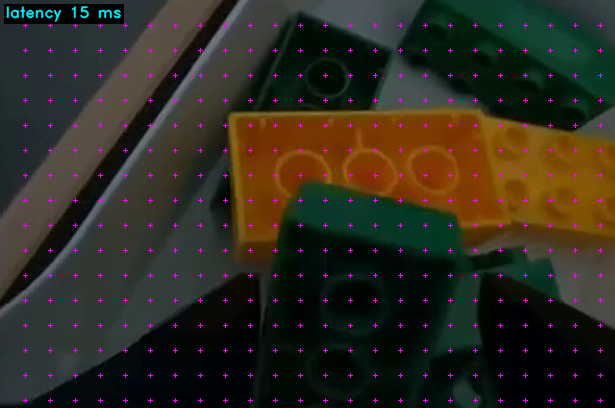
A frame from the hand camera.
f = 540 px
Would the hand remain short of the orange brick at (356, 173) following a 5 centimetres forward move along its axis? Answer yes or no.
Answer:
no
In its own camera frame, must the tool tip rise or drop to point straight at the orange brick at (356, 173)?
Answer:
up
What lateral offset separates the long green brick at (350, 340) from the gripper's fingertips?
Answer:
0.6 centimetres left
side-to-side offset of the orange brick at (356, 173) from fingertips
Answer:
0.3 centimetres left
